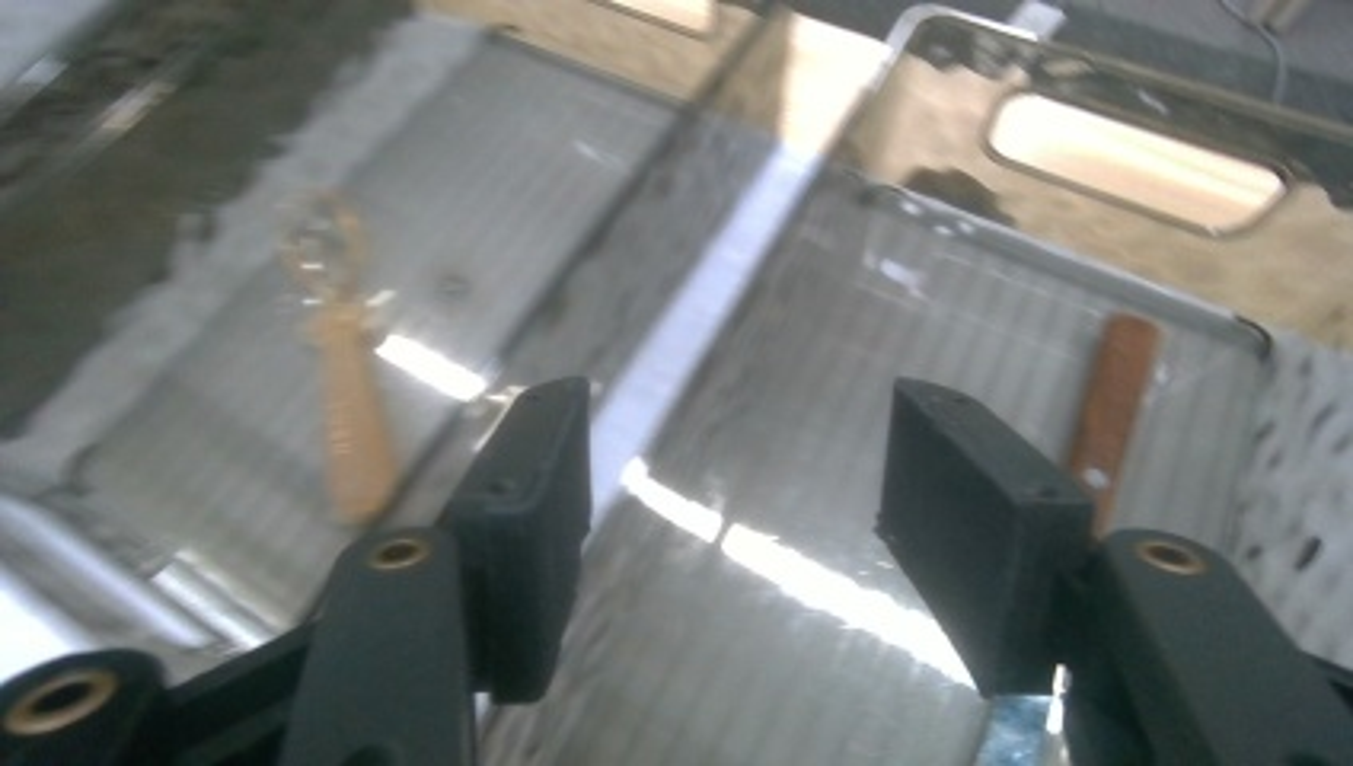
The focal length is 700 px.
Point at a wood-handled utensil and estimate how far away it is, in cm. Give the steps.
Pixel: (1112, 397)
Edge pixels: (1081, 413), (1129, 427)
Size in pixels = √((1129 - 1081)² + (427 - 413)²) = 50 px
True size ≈ 1.5 cm
Distance from the camera = focal length × true size / size in pixels = 700 × 1.5 / 50 = 21.0 cm
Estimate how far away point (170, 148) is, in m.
0.221
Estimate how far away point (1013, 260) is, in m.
0.256
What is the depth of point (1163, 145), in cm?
20.7
